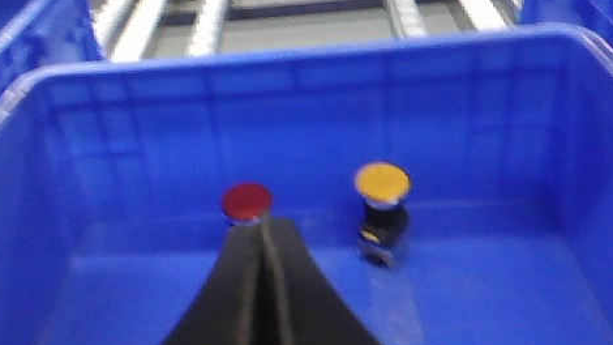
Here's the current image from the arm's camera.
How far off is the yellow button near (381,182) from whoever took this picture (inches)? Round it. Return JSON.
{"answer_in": 19}
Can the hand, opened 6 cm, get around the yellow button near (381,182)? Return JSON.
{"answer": true}
